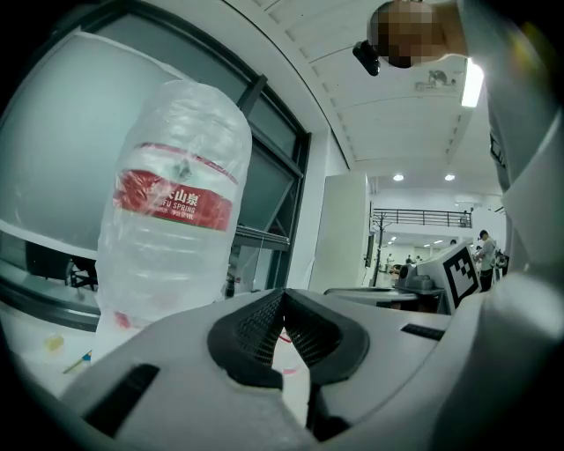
| depth gap the surface at (352, 234) vs the surface at (181, 126) (centimeters) | 91.4 |
| the bottle seen at (172, 220) camera range (centimeters) | 14.5 |
| distance camera to the surface at (311, 238) (centimeters) | 128.3 |
| farther one between the surface at (233, 162) and the surface at (262, 146) | surface at (262, 146) |
| camera-to-surface at (183, 304) distance (centimeters) | 17.0 |
| depth reading for the surface at (349, 173) (centimeters) | 118.1 |
